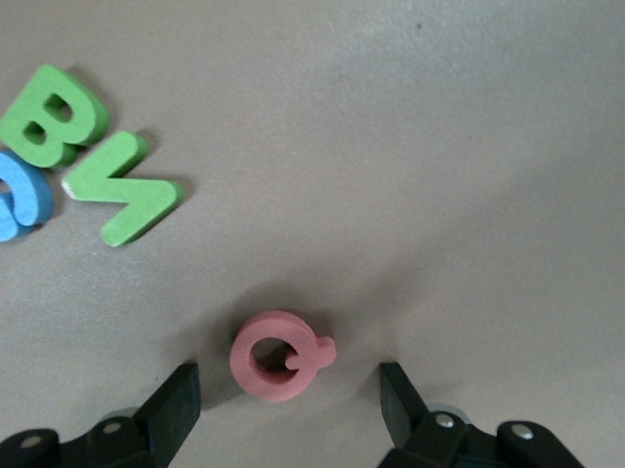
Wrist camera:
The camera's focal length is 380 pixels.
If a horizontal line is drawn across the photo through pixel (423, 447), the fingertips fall above it.
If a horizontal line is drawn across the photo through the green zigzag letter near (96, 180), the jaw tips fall below it.
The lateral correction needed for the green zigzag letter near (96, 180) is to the left.
